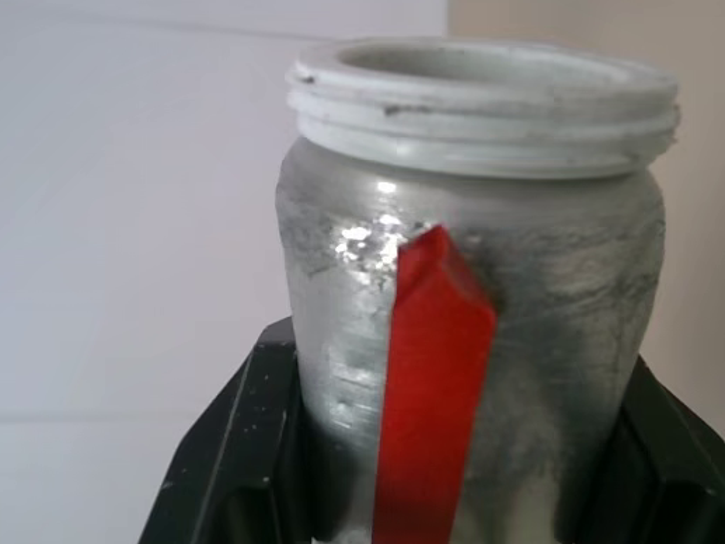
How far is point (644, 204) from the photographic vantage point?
0.188 ft

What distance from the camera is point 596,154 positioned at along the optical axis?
52 mm

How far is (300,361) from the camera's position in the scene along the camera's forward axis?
0.066 m

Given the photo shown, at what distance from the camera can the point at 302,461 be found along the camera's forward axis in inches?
2.66

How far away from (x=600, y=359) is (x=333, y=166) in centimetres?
3.5

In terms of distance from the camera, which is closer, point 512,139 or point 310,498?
point 512,139

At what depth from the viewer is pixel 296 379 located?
7.0cm

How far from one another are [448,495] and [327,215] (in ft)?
0.108

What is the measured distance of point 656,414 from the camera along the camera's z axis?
6.6 centimetres

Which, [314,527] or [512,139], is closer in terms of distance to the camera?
[512,139]

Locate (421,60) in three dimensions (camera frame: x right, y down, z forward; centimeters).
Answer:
(0.7, -2.6, 6.9)

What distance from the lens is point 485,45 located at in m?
0.070

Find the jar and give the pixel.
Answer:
[473,307]

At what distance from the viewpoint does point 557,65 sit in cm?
6.8

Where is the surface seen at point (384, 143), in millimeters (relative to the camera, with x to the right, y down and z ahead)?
(2, -12, 54)

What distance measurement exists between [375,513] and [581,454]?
0.081ft
